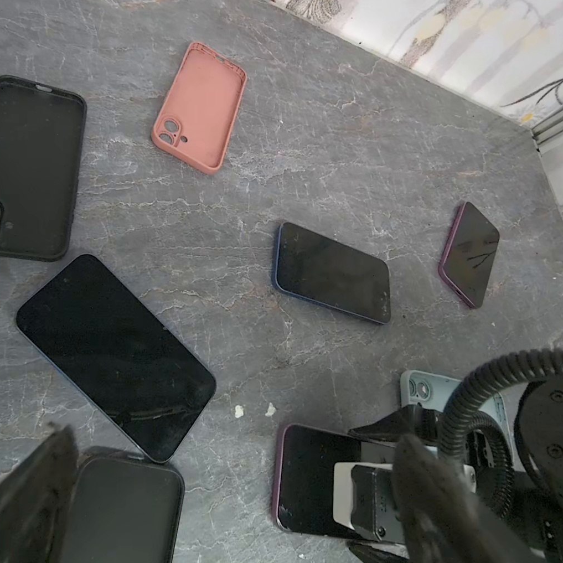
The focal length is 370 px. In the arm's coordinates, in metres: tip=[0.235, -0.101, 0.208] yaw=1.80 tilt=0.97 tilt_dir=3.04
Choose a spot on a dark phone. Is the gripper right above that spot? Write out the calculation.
Dark phone: at (324, 271)
Going straight down, the gripper lands at: (107, 434)
Error right in the picture ≈ 0.194 m
Error up in the picture ≈ 0.137 m
Picture right, in the arm's axes = (cos(yaw), sin(yaw)) = (cos(1.80), sin(1.80)) = (-0.227, 0.974)
Picture up, in the arm's axes = (-sin(yaw), cos(yaw)) = (-0.974, -0.227)
Move = error right × picture right + error up × picture up = 0.194 × (-0.227, 0.974) + 0.137 × (-0.974, -0.227) = (-0.177, 0.158) m
Target = tip + move = (0.235, -0.101) + (-0.177, 0.158) = (0.058, 0.057) m
Distance to move = √((-0.177)² + 0.158²) = 0.237 m
Lined up (within 0.02 m)? 0.237 ≥ 0.02, so no
